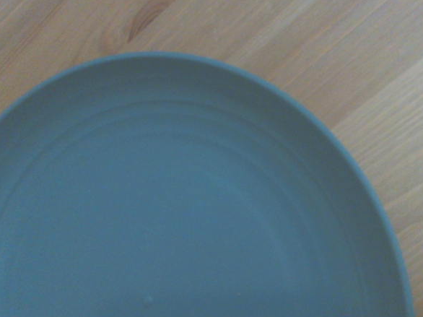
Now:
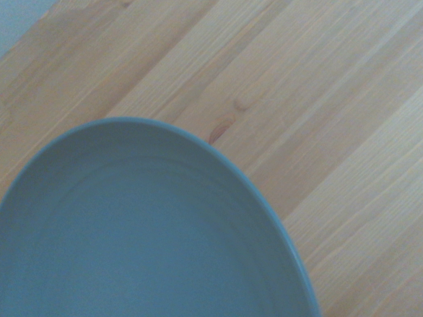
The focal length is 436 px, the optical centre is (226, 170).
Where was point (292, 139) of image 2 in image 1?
[285, 37]
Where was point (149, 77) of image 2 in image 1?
out of view
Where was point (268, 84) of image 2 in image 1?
out of view
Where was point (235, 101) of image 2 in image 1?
out of view
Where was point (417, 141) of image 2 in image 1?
out of view
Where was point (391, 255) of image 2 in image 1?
out of view
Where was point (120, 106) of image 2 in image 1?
out of view
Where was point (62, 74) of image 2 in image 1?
out of view
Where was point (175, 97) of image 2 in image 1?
out of view
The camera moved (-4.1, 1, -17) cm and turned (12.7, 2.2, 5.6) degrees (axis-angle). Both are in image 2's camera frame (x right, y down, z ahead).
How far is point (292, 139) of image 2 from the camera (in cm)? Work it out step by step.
Match in image 1: (285, 37)
Lens distortion: small
With the camera's turn undone = (285, 37) rotated by (-12.7, -2.2, -5.6) degrees = (258, 134)
Shift in x = 258 - 292 = -34 px
Pixels from centre = 258 - 226 = 32 px
Depth = (focal length * move right - pixels from centre * move ahead) / shift = (436 * (-4.1) - 32 * (-17)) / (-34) = (-1787.6 - (-544)) / (-34) = -1243.6 / (-34) = 36.6 cm
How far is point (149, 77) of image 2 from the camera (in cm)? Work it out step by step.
Match in image 1: out of view, so can't triangulate
Depth by eye: about 42.4 cm
